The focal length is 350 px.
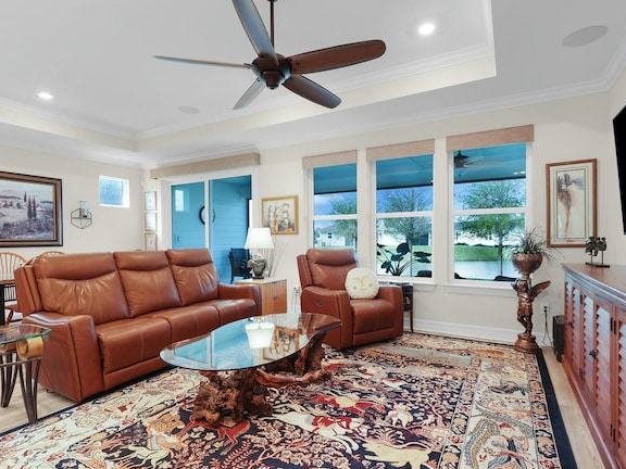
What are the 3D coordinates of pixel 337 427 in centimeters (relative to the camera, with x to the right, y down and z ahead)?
(14, 112, 201)

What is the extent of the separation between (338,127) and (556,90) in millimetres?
2318

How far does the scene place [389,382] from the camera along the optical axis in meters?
2.62

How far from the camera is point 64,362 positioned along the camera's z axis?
2.33m

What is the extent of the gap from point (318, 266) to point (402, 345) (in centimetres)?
126

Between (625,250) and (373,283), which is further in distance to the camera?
(373,283)

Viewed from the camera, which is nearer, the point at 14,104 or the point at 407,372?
the point at 407,372

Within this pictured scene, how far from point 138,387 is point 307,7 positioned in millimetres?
3080

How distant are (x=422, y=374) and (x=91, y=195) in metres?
5.67

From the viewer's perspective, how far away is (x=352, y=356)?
126 inches

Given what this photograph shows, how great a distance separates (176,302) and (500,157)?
150 inches

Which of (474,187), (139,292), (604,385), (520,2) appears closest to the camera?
(604,385)

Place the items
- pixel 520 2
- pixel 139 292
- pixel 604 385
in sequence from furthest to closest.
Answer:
pixel 139 292
pixel 520 2
pixel 604 385

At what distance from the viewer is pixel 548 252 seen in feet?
11.7

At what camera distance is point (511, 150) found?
12.7 feet

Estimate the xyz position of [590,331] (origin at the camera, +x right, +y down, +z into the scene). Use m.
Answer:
(1.60, 0.56, 2.03)

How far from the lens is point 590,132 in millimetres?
3391

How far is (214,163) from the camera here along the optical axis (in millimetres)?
5670

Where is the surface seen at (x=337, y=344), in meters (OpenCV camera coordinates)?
(0.23, 1.05, 3.31)

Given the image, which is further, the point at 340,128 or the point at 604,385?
the point at 340,128

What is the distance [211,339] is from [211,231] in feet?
13.3

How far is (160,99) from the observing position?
428 centimetres

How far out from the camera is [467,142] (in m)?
3.92
